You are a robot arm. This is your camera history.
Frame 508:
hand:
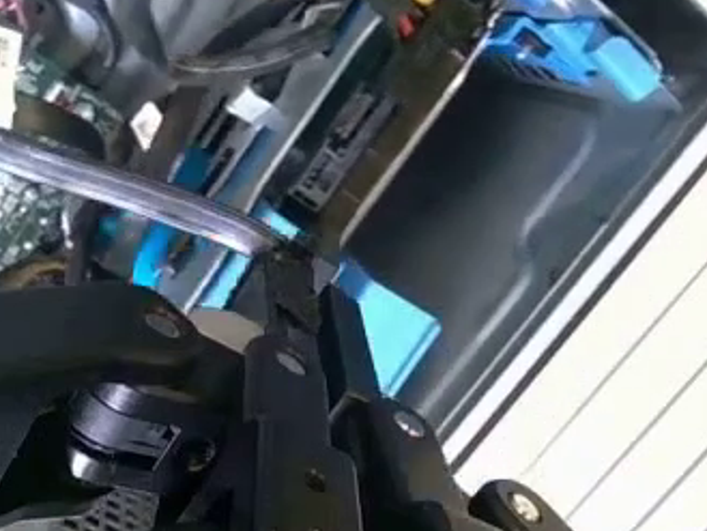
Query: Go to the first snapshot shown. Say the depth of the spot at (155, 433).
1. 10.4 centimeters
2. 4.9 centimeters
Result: 1.
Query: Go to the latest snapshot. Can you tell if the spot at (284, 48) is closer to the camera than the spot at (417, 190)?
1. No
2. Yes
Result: 2.
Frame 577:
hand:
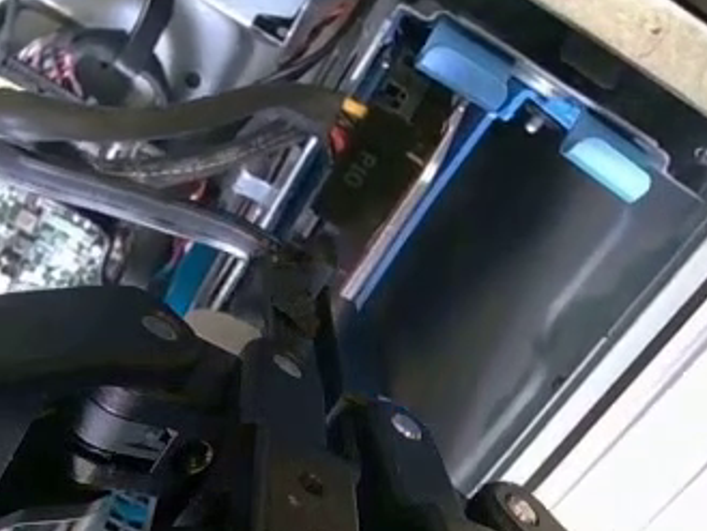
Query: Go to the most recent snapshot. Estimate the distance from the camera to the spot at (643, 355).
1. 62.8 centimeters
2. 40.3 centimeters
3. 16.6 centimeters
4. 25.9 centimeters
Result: 3.
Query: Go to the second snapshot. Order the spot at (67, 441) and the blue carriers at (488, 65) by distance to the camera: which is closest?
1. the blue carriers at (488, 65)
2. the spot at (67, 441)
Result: 2.
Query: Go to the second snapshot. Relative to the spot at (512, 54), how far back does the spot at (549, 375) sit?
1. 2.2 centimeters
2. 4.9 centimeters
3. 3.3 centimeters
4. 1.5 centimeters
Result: 3.
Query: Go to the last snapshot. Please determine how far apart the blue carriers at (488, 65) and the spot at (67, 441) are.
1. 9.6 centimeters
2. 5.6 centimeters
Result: 1.
